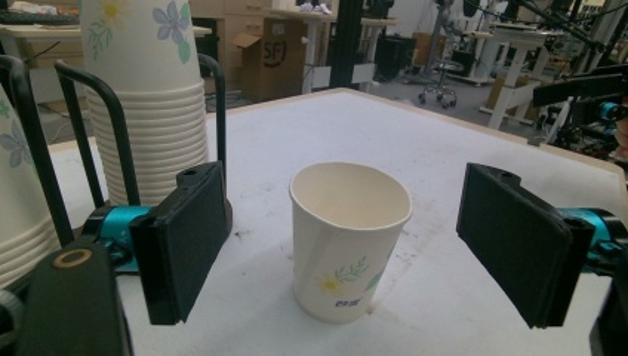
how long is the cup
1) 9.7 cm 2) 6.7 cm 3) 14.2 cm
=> 1) 9.7 cm
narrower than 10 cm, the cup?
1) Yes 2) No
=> 1) Yes
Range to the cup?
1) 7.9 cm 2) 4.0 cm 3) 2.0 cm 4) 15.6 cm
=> 4) 15.6 cm
